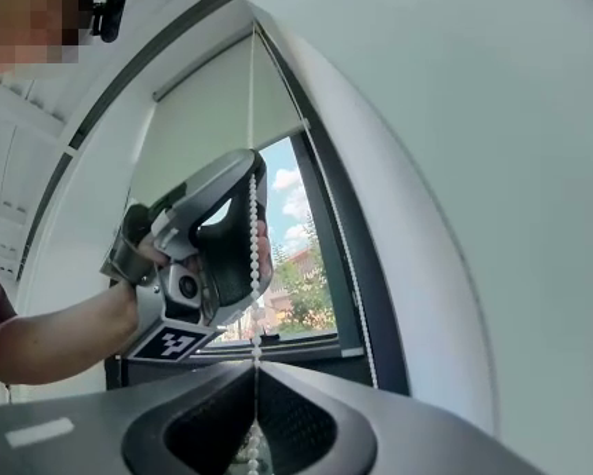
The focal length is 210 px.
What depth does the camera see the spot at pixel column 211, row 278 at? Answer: roughly 172 mm
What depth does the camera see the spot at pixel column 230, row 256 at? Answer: roughly 176 mm
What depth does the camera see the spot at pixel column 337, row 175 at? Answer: roughly 363 mm
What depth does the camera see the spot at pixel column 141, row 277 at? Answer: roughly 140 mm
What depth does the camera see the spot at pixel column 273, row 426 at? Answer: roughly 76 mm
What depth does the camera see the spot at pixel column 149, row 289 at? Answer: roughly 134 mm
